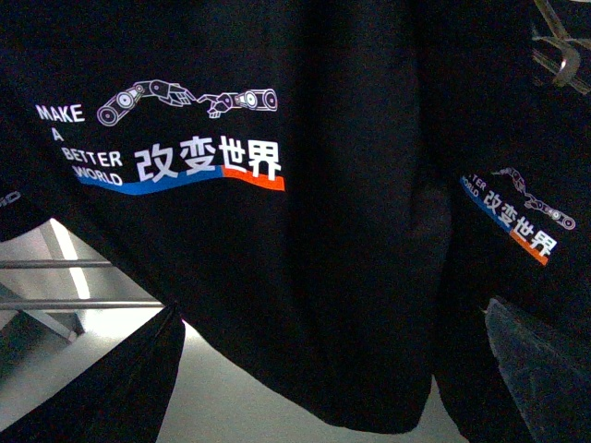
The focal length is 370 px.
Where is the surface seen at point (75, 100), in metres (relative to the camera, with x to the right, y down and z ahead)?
(-0.192, -0.110, 0.317)

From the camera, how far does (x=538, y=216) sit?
1.235ft

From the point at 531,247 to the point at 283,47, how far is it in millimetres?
333

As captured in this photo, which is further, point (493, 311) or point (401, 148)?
point (401, 148)

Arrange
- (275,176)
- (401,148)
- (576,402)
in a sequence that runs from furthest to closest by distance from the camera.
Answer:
(275,176) > (401,148) > (576,402)

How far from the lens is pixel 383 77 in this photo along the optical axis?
0.191 metres

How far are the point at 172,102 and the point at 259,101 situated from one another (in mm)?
87

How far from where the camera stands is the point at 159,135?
320 mm

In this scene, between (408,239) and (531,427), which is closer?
(531,427)

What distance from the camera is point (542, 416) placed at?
7.9cm

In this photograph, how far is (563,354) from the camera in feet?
0.244

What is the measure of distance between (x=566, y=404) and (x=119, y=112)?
0.343 meters

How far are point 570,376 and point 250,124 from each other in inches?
9.90

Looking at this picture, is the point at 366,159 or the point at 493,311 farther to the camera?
the point at 366,159

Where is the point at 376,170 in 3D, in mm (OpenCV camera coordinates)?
(48, -33, 221)

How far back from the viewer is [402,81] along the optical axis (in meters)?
0.191

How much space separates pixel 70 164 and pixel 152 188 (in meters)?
0.093

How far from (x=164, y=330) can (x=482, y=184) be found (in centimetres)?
42.5

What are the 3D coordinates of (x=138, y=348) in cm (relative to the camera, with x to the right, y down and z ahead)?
(-3.4, 2.7, 8.0)

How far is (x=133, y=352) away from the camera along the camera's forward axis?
0.078 m

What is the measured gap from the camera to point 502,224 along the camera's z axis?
406 millimetres

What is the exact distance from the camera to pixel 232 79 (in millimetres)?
262

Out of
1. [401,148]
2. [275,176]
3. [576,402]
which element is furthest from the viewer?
[275,176]
